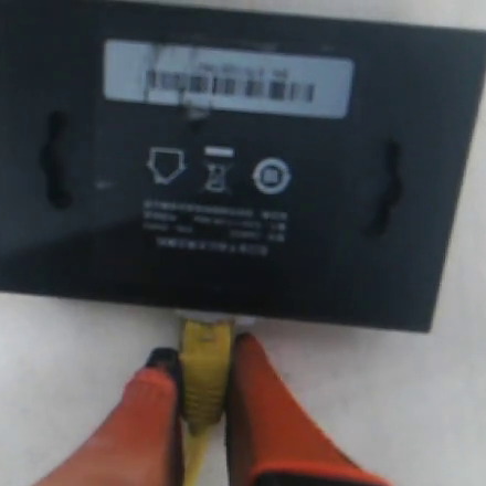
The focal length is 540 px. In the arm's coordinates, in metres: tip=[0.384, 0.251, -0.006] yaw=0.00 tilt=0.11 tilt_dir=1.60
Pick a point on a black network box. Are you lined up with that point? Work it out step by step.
Black network box: at (223, 211)
Going straight down, the gripper lands at: (208, 387)
Offset right in the image ≈ 0.001 m
Offset up in the image ≈ 0.043 m
Image right, in the arm's axes = (cos(yaw), sin(yaw)) = (cos(0.00), sin(0.00)) = (1.000, 0.000)
Image up, in the arm's axes = (-sin(yaw), cos(yaw)) = (0.000, 1.000)
Move = offset right * image right + offset up * image up = 0.001 * (1.000, 0.000) + 0.043 * (0.000, 1.000) = (0.001, 0.043) m
New position = tip + move = (0.384, 0.251) + (0.001, 0.043) = (0.385, 0.294) m
Length of the move = sqrt(0.001^2 + 0.043^2) = 0.043 m
Lined up (within 0.02 m)? 0.043 >= 0.02, so no
